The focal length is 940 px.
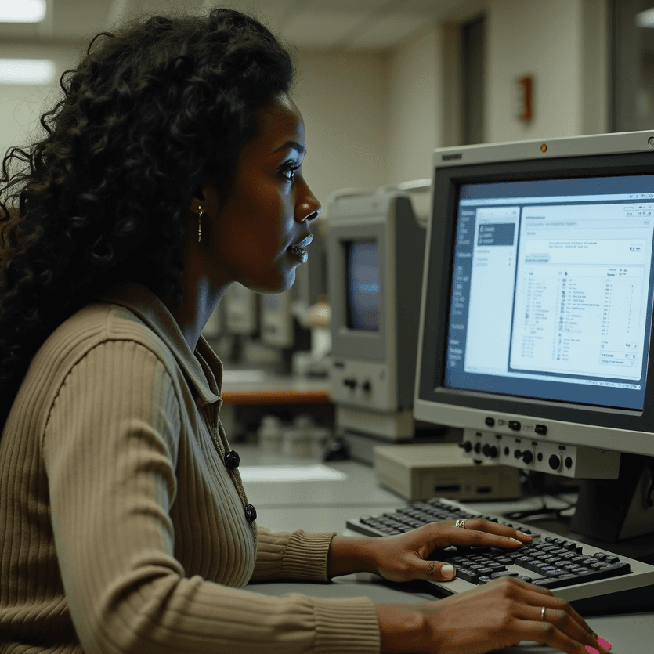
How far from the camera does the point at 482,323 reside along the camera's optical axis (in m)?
1.34

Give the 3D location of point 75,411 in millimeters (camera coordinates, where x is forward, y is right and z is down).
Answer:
(772, -207, 70)

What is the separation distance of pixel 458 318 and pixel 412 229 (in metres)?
0.69

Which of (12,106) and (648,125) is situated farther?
(12,106)

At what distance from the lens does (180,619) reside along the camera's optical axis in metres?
0.73

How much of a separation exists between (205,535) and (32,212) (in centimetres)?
36

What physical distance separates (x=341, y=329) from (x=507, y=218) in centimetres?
96

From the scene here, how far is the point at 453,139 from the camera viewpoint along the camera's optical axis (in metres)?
6.53

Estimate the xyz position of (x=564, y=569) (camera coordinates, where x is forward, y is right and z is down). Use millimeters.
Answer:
(983, 246, 251)

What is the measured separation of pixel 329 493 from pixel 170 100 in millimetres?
975

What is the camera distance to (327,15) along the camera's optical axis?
6.28 meters

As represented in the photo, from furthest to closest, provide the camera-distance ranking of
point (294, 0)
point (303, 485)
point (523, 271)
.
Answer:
point (294, 0) → point (303, 485) → point (523, 271)

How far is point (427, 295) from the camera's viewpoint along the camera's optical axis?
4.66ft

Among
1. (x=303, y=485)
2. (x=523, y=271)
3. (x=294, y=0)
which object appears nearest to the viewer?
(x=523, y=271)

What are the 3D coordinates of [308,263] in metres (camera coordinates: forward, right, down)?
(3.69, -0.07, -0.25)

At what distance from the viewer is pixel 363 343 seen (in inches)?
82.9

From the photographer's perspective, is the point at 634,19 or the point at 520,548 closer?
the point at 520,548

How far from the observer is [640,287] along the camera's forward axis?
112 centimetres

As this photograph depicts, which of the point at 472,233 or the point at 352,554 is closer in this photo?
the point at 352,554

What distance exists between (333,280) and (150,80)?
137cm

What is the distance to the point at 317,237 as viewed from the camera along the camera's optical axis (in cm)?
362

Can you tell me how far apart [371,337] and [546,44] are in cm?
367

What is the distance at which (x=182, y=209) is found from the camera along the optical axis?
921mm
